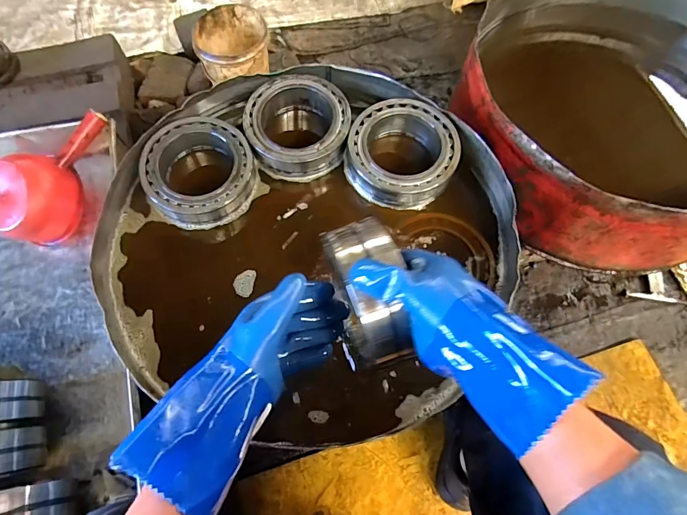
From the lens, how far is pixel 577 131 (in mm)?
1081

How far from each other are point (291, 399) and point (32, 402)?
0.432m

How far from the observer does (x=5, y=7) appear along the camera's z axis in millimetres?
1020

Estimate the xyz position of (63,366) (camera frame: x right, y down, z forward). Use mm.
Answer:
(-500, 194, 653)

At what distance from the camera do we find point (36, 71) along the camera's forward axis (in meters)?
0.839

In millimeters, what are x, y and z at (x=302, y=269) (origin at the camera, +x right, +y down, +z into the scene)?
(-60, 17, 547)

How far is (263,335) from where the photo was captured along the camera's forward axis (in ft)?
1.132

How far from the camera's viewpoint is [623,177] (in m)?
1.020

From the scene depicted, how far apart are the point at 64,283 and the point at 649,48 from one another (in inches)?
47.85

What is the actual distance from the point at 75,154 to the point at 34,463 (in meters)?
0.507

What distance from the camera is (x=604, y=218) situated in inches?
23.17

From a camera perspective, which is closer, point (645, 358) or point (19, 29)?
point (645, 358)

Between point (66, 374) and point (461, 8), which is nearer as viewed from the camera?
point (66, 374)

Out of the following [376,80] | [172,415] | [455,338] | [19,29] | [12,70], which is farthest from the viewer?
[19,29]

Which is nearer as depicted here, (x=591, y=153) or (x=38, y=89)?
(x=38, y=89)

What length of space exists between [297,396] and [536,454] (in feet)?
0.871

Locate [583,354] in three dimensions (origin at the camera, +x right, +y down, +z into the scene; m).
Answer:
(0.478, 0.197, 0.830)

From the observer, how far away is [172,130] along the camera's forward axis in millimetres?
555

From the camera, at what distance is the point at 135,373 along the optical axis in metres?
0.468

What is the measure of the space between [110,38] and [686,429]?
1.432m

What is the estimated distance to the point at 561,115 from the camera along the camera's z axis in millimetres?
1105

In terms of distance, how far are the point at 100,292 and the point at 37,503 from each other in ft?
1.013

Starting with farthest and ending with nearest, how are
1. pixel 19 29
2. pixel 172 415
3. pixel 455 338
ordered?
pixel 19 29, pixel 455 338, pixel 172 415
